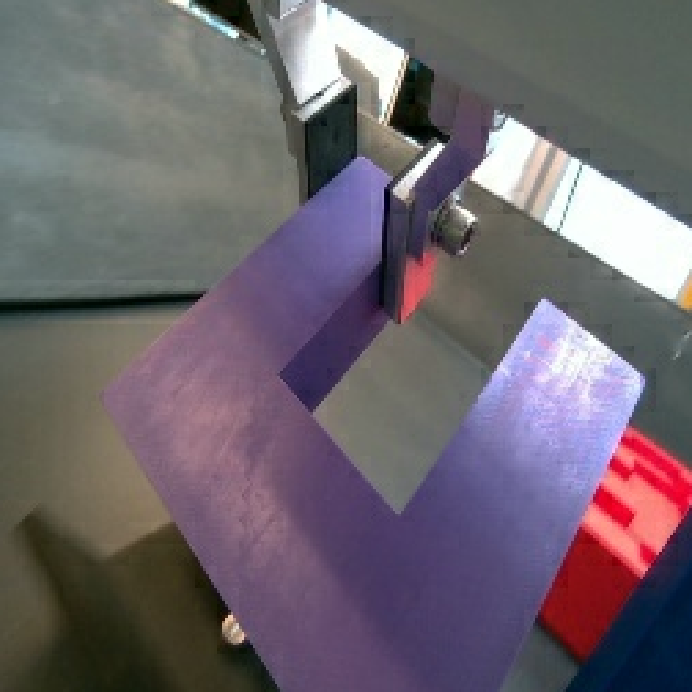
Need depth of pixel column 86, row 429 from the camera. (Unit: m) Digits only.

0.204

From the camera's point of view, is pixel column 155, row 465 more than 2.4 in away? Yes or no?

yes

